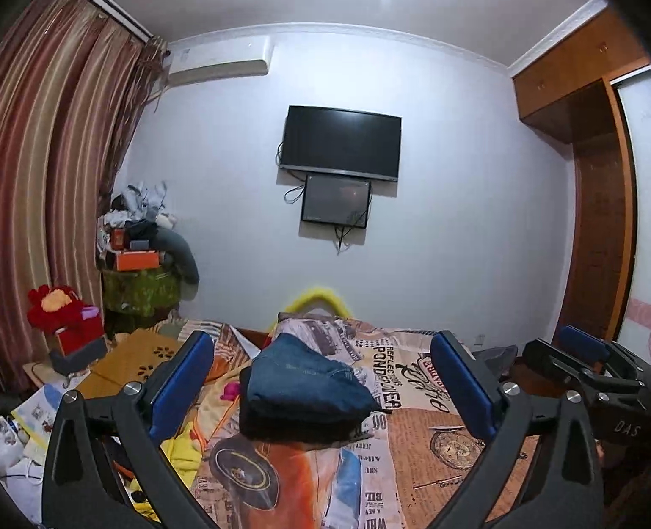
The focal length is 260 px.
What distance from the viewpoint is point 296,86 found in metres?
1.481

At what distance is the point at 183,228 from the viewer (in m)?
1.651

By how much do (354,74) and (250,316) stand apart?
6.088 ft

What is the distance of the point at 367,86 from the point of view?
1463 millimetres

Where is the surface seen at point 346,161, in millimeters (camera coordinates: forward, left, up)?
(1489, -126, 627)

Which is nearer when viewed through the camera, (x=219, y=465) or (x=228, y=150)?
(x=219, y=465)

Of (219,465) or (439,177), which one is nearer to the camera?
(219,465)

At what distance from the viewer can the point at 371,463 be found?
37.2 cm

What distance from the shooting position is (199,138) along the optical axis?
5.105 ft

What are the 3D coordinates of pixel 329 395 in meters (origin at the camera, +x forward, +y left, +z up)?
(0.432, -0.009, -0.239)

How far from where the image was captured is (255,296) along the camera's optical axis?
5.597 ft

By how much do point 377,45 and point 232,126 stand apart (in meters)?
1.256

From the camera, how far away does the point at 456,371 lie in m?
0.088

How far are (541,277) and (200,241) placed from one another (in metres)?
2.689

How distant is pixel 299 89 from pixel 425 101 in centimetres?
87.8

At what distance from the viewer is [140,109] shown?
1.426 metres

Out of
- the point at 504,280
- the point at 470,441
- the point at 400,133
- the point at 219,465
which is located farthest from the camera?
the point at 504,280

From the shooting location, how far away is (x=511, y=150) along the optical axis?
1477 mm

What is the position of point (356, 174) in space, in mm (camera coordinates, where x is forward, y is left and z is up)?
(1499, -186, 542)

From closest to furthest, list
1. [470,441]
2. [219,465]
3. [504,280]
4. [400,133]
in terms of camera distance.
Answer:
[219,465] < [470,441] < [400,133] < [504,280]

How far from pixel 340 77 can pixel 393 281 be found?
57.19 inches

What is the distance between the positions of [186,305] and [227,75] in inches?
69.83

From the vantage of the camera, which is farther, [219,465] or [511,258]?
[511,258]
